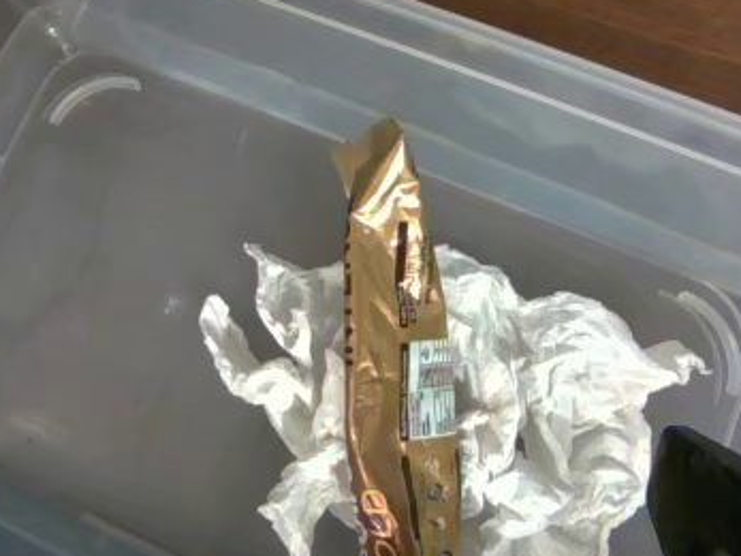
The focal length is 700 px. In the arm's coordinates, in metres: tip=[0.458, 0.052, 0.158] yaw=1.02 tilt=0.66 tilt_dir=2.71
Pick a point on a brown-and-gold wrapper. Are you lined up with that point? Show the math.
Brown-and-gold wrapper: pixel (400, 394)
Spot straight below the gripper: (350, 412)
Gap right in the picture ~ 0.016 m
Gap up in the picture ~ 0.005 m
Picture right, in the arm's axes = (cos(yaw), sin(yaw)) = (cos(1.02), sin(1.02)) = (0.523, 0.852)
Picture up, in the arm's axes = (-sin(yaw), cos(yaw)) = (-0.852, 0.523)
Move = gap right * picture right + gap up * picture up = 0.016 * (0.523, 0.852) + 0.005 * (-0.852, 0.523) = (0.004, 0.016) m
Goal = tip + move = (0.458, 0.052) + (0.004, 0.016) = (0.462, 0.068) m
Length of the move = sqrt(0.004**2 + 0.016**2) = 0.016 m
Lined up (within 0.02 m)? 0.016 < 0.02, so yes
